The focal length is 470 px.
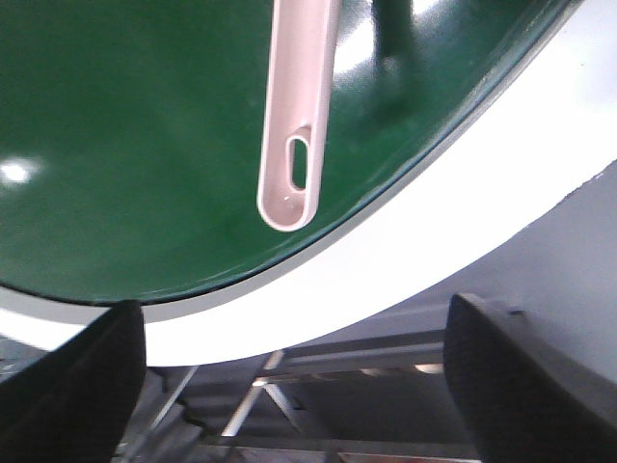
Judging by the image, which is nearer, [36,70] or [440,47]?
[440,47]

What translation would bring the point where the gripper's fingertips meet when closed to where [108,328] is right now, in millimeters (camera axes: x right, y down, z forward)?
(-38, -6, -23)

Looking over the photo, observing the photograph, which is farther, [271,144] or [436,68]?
[436,68]

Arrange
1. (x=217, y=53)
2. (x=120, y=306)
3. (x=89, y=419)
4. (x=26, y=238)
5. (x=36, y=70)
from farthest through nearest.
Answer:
(x=26, y=238)
(x=36, y=70)
(x=217, y=53)
(x=120, y=306)
(x=89, y=419)

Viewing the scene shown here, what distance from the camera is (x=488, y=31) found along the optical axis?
0.806 ft

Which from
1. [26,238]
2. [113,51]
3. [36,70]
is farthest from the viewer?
[26,238]

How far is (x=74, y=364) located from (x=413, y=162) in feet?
0.82

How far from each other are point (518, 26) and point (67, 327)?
58.1 cm

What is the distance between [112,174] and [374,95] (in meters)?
0.27

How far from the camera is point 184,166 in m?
0.40

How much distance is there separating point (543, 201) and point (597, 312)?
1.15 metres

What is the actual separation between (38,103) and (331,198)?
11.62 inches

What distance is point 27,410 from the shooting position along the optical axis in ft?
0.23

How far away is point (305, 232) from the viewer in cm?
37.5

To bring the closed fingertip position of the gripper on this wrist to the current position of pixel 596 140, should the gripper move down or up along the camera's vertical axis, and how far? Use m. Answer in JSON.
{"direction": "up", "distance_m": 0.062}

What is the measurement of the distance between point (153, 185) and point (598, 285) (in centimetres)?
112.7

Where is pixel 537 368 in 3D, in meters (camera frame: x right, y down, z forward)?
(0.042, 0.027, 0.082)

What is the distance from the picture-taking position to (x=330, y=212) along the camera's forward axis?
1.154 ft

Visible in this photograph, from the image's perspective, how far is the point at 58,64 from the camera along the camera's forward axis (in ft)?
1.32

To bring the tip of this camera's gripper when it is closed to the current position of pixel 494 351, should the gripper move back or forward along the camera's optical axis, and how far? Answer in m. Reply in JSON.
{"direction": "back", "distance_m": 0.027}

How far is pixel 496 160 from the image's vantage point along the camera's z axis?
0.778 ft

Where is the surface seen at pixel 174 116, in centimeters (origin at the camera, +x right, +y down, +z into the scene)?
(-9.5, -7.4, 37.2)

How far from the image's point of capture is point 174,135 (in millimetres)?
382

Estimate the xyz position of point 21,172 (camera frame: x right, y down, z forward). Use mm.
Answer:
(-296, -43, 519)

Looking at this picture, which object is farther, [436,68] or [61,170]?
[61,170]

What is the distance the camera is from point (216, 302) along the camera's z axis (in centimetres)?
42.1

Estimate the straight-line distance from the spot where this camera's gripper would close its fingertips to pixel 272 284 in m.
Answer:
0.25
